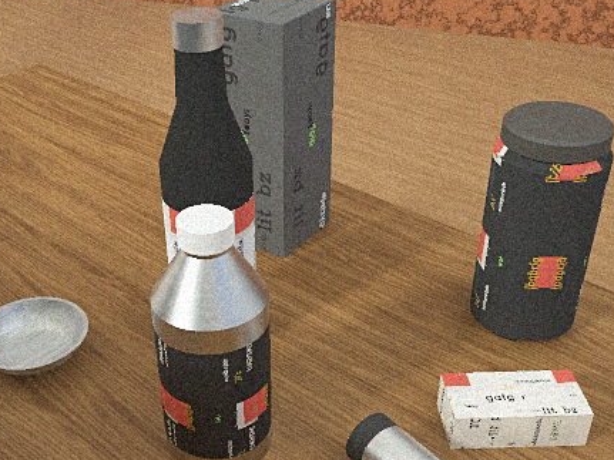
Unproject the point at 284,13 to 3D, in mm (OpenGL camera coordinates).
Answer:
(-17, 154, -601)

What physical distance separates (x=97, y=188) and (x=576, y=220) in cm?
44.1

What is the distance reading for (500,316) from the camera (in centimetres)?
58.6

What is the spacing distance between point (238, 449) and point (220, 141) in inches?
7.21

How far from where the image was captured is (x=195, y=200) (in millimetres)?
511

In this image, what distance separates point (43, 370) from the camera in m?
0.541

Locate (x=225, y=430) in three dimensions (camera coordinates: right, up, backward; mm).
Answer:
(-46, -114, -464)

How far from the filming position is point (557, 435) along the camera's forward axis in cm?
50.7

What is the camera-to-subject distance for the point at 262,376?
46.5 cm

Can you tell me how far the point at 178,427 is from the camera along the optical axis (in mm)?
471

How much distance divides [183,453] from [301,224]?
25.8 centimetres

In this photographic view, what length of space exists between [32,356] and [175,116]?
20.5 centimetres

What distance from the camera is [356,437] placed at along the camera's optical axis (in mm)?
477

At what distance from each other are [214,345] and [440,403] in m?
0.171

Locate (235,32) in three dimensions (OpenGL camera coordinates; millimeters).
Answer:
(-52, 143, -607)

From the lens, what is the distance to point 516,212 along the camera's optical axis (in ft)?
1.787

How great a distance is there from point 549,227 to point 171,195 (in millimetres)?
237

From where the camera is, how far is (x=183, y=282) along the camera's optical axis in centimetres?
42.9
